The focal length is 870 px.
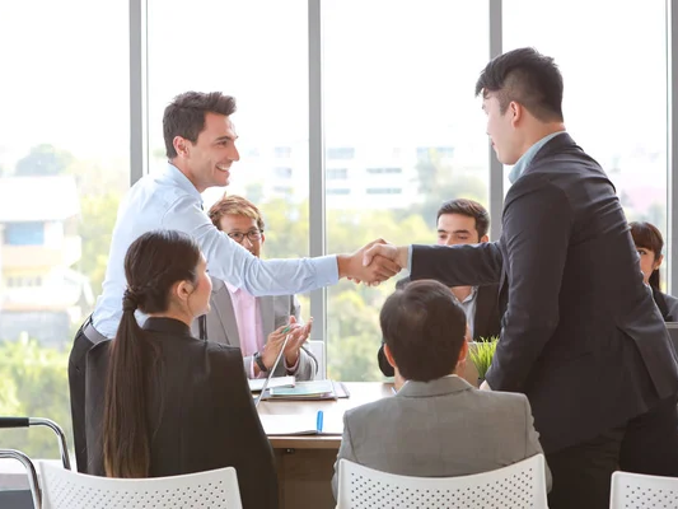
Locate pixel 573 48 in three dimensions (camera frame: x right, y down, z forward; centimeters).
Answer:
(112, -98, 418)

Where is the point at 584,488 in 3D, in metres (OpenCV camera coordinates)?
(0.55, 0.53, 1.98)

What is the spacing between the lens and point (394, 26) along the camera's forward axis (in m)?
4.23

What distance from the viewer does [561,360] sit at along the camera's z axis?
77.7 inches

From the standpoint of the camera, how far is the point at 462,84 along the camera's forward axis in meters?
4.23

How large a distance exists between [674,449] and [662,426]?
0.22ft

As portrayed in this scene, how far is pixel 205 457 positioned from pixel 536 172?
38.6 inches

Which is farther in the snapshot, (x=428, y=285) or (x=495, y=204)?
(x=495, y=204)

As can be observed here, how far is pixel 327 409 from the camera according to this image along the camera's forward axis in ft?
8.52

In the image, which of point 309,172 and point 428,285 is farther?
point 309,172

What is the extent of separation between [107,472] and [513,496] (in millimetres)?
887

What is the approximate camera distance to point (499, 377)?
1.97 m

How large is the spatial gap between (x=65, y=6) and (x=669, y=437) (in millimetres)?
3576

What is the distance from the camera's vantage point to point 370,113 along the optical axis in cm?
426

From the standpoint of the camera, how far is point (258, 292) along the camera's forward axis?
121 inches

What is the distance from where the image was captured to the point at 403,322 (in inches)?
70.6

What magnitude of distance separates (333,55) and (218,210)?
116 centimetres

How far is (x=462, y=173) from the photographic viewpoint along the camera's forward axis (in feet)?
14.0

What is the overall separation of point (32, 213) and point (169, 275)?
2.70m

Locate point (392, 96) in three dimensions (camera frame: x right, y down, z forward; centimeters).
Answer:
(26, -77, 424)

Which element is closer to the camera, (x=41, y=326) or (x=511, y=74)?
(x=511, y=74)
